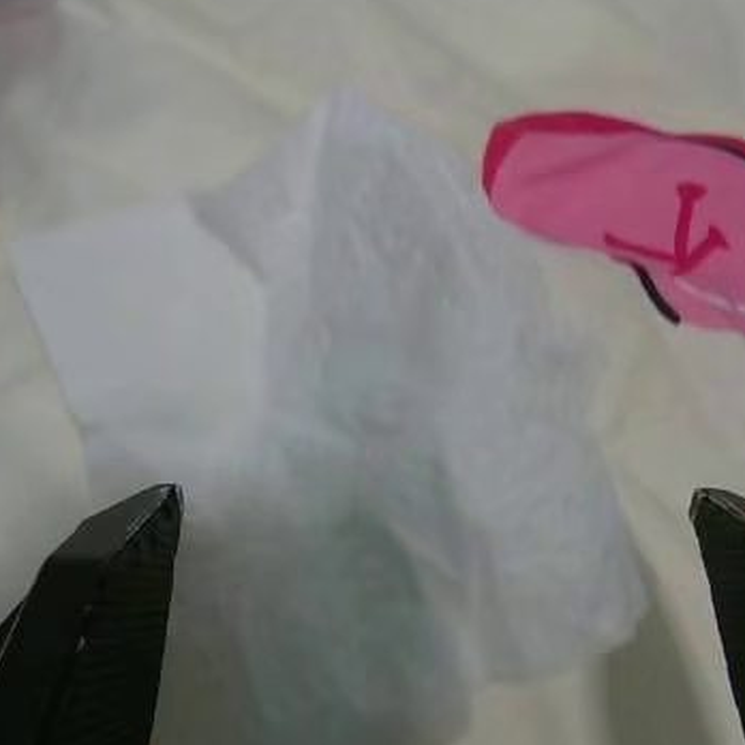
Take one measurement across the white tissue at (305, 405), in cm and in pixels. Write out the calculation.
Actual size ≈ 9.3 cm
Opposite edges: (209, 194), (455, 735)
Size in the image = √((455 − 209)² + (735 − 194)²) = 594 px
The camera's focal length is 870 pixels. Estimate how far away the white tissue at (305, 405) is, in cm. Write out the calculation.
Distance = focal length × actual size ÷ size in the image = 870 × 9.3 ÷ 594 = 13.6 cm
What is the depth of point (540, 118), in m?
0.19
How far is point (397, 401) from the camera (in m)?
0.12
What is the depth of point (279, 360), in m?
0.13
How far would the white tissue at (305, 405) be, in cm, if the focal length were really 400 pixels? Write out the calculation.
Distance = focal length × actual size ÷ size in the image = 400 × 9.3 ÷ 594 = 6.3 cm
